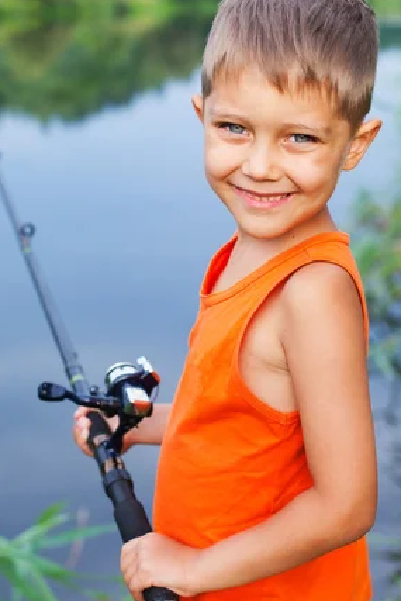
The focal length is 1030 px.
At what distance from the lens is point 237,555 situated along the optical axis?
110 cm

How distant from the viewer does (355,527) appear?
42.1 inches

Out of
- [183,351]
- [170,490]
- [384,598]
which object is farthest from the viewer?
[183,351]

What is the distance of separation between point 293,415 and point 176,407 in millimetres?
180

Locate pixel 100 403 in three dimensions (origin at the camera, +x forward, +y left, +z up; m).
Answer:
(1.32, 0.13, -0.13)

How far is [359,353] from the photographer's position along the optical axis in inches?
41.4

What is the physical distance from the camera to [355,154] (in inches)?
45.3

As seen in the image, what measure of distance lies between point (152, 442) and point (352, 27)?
654 mm

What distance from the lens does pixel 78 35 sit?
2918 centimetres

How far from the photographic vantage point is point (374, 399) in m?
4.75

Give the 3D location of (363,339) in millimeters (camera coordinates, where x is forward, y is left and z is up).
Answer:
(1070, -170, -41)

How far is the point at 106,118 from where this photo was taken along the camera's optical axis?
1362 centimetres

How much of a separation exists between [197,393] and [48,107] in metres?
13.8

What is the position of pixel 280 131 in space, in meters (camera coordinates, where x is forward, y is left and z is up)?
(1.06, -0.08, 0.18)

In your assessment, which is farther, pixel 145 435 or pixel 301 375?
pixel 145 435

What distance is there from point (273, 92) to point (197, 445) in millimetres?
410

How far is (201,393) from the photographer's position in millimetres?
1142

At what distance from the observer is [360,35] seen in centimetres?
109

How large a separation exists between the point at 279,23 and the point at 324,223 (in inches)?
9.0

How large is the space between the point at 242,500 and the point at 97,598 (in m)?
1.93

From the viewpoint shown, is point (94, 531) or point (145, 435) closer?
point (145, 435)

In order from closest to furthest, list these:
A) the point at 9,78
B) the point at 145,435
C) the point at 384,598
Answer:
the point at 145,435 < the point at 384,598 < the point at 9,78

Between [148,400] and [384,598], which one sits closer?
[148,400]
